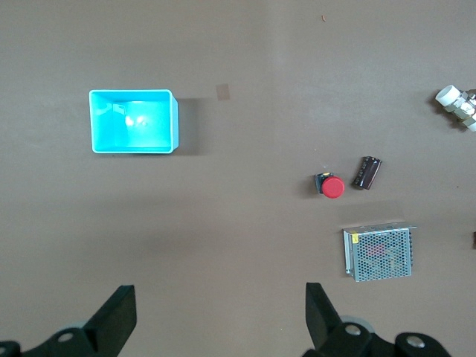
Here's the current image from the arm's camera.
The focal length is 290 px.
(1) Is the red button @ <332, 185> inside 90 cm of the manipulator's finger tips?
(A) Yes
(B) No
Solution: (A) Yes
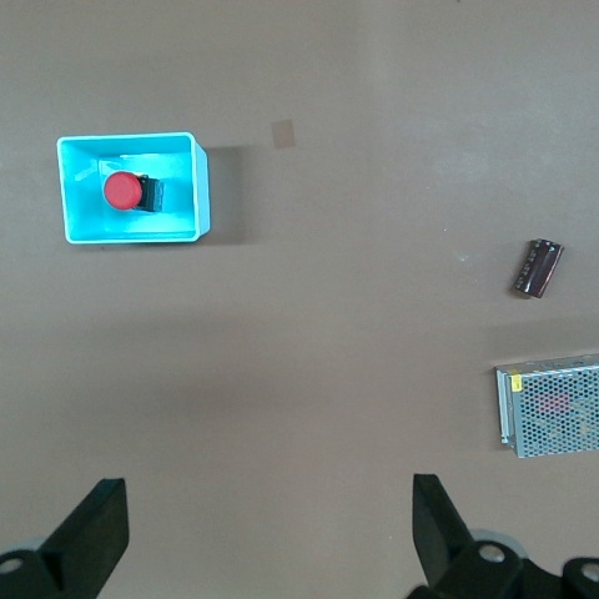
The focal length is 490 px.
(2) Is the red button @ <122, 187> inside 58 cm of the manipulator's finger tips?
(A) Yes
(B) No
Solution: (A) Yes
